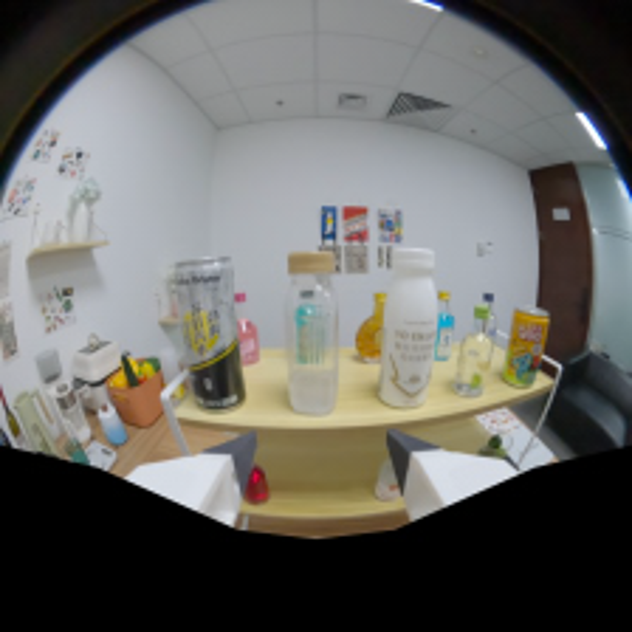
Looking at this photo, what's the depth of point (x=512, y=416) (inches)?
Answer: 22.7 inches from the camera.
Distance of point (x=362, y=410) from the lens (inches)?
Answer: About 8.7 inches from the camera.
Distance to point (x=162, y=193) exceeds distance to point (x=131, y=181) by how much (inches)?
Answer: Point (x=162, y=193) is farther by 12.6 inches.
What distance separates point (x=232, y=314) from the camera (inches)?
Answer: Somewhere near 8.3 inches.
